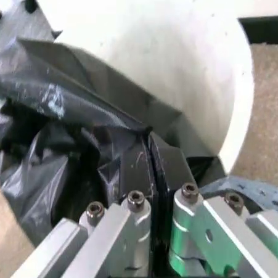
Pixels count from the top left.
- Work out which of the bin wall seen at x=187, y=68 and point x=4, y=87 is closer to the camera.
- point x=4, y=87
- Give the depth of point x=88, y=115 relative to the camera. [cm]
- 14 cm
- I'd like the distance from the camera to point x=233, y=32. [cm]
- 18 cm
